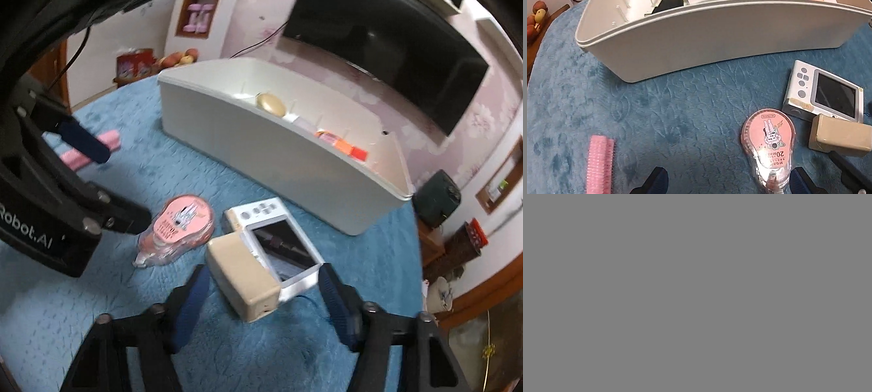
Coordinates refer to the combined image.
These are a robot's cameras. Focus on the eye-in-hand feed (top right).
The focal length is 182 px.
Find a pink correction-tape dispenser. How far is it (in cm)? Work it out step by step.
Pixel: (769, 145)
Opposite edges: (762, 187), (771, 108)
Size in the image = sqrt((771 - 762)^2 + (187 - 108)^2) = 80 px
Real size: about 6.7 cm
Depth = focal length * real size / size in the image = 182 * 6.7 / 80 = 15.2 cm
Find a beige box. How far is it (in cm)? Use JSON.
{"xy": [840, 135], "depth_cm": 13.0}
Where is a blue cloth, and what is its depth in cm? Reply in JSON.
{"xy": [682, 116], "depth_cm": 16.7}
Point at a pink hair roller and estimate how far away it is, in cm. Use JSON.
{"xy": [600, 172], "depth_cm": 12.7}
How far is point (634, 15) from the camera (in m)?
0.207
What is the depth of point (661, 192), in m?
0.097
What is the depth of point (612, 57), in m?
0.123
